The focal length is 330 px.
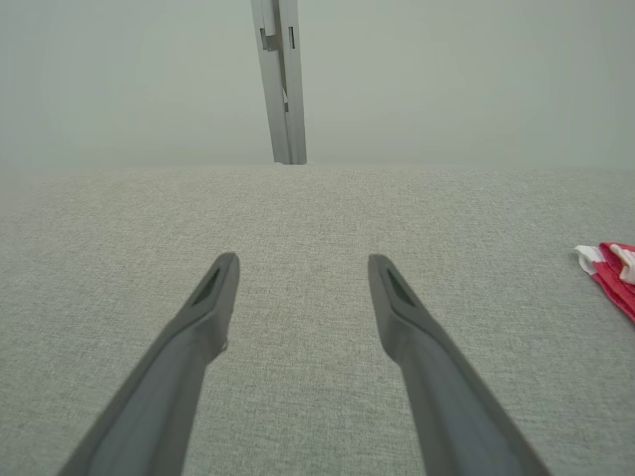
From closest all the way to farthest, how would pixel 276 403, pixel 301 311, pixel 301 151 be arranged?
1. pixel 276 403
2. pixel 301 311
3. pixel 301 151

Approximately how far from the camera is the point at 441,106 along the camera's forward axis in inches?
24.70

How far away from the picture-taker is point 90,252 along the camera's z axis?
0.276 metres

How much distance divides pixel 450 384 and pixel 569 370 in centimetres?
16.3

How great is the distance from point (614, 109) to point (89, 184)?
863 mm

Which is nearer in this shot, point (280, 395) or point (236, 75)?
point (280, 395)

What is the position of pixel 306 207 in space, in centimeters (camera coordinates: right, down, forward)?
(-1.0, -2.9, 31.6)

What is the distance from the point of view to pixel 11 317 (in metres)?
0.222

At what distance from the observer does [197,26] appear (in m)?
0.584

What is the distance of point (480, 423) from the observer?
0.061 m

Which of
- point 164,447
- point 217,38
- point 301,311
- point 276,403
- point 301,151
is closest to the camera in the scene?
point 164,447

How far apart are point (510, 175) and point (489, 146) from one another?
0.335 m

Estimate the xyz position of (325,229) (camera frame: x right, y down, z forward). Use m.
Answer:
(0.007, -0.007, 0.286)

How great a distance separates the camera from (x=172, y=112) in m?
0.680

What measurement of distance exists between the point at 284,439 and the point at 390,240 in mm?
167

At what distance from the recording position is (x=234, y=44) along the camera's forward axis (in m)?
0.598

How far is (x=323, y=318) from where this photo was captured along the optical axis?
21.1 centimetres

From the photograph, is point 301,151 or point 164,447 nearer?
point 164,447

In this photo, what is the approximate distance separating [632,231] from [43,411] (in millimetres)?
439

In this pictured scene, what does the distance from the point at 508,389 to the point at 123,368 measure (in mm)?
215

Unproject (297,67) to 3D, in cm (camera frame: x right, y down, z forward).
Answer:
(-3.6, -32.1, 61.2)

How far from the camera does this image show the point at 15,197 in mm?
386

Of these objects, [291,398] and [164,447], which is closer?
[164,447]
